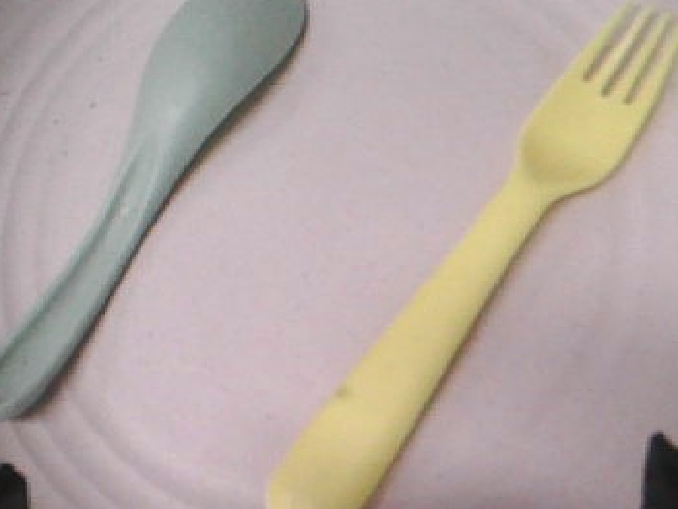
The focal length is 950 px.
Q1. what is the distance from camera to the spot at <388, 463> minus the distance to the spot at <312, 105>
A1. -4.0 cm.

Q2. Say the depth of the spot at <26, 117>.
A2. 26.9 cm.

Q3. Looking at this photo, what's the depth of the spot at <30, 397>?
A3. 23.7 cm.

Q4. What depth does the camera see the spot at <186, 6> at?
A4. 26.8 cm.

